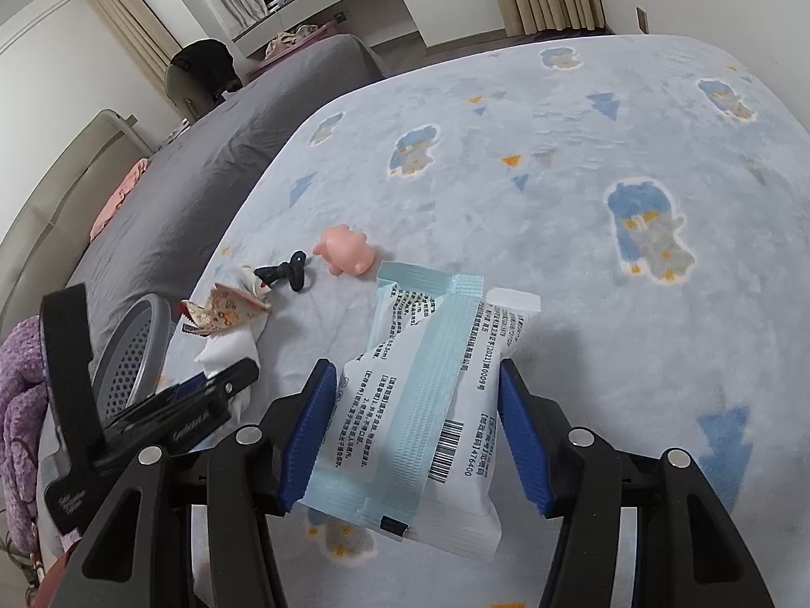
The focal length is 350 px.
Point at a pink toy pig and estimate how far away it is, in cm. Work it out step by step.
Position in the image: (344, 248)
Endpoints: (328, 265), (364, 233)
Span in the image = √((364 − 328)² + (265 − 233)²) = 48 px
Physical span ≈ 3.6 cm
Depth = focal length × physical span ÷ span in the image = 350 × 3.6 ÷ 48 = 26.2 cm
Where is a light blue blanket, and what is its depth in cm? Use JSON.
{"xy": [634, 181], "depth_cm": 20.4}
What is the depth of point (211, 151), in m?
0.695
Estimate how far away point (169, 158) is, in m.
1.190
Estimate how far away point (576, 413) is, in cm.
14.8
